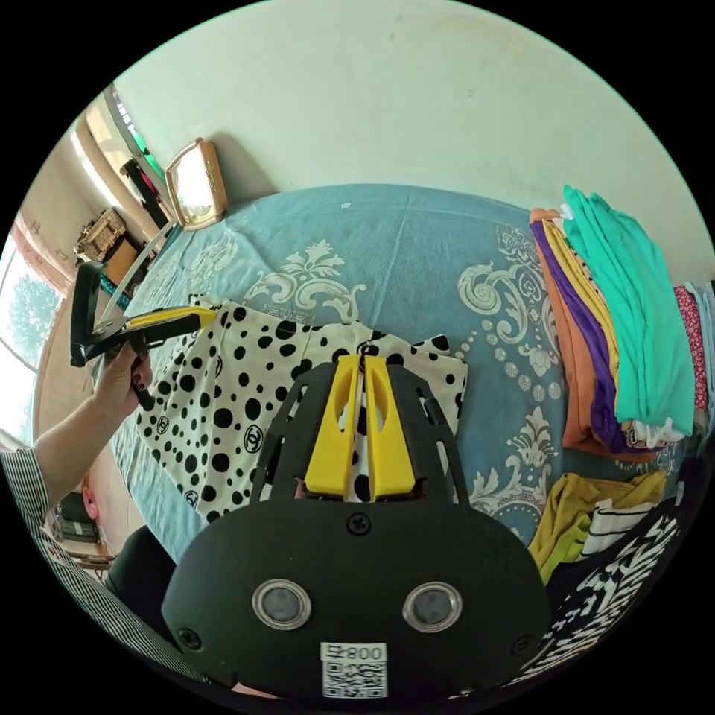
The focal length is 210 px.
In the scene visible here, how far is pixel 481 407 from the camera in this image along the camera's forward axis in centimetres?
26.2

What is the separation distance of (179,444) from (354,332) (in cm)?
41.3

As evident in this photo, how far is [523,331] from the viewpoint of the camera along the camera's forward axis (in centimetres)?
28.5

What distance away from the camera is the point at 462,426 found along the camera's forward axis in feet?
0.845

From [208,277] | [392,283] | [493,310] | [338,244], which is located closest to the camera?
[493,310]

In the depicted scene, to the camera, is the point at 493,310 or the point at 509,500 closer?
the point at 509,500

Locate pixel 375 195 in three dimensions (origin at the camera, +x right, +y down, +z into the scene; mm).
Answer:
(46, -495, 498)

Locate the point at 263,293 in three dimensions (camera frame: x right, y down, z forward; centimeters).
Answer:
(-22.3, -16.3, 43.7)

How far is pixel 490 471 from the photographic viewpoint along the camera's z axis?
8.86 inches

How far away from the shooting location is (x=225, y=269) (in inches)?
20.54

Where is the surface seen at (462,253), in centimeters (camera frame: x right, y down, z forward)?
(21.2, -23.0, 37.0)

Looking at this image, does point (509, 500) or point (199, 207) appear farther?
point (199, 207)

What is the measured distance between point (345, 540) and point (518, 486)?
0.298m

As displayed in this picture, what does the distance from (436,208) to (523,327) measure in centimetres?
37.8

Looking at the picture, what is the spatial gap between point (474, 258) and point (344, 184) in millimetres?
534

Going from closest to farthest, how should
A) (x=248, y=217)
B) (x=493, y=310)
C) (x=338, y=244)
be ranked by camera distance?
(x=493, y=310) → (x=338, y=244) → (x=248, y=217)

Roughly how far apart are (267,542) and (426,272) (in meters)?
0.425

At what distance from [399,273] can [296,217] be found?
419 millimetres

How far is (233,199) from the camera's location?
708mm

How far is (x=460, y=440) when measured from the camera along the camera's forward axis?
25.1 centimetres

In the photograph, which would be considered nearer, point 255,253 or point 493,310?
point 493,310

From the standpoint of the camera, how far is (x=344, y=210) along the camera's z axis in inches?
19.50

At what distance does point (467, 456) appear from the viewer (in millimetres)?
240
